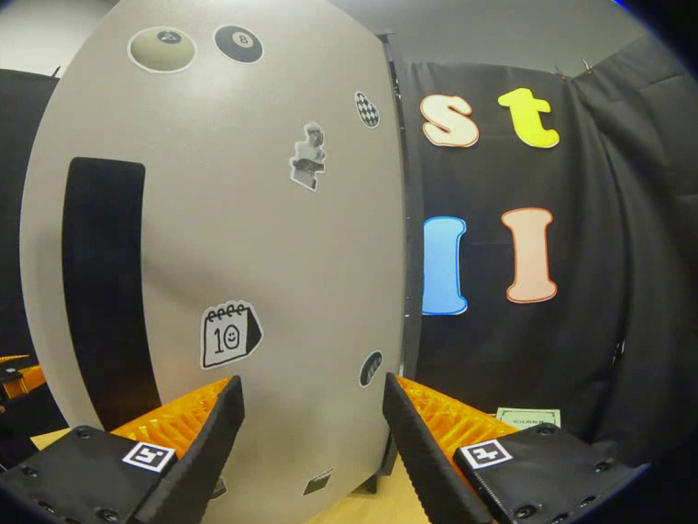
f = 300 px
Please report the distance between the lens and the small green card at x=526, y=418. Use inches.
Close to 18 inches.

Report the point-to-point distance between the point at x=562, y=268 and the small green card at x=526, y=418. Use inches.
Looks like 16 inches.

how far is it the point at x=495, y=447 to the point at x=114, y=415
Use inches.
My estimate is 6 inches.

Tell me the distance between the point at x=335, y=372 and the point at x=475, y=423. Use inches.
Approximately 7 inches.

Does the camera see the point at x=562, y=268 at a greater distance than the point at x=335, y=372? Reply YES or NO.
YES.

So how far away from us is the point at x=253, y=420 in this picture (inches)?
7 inches.

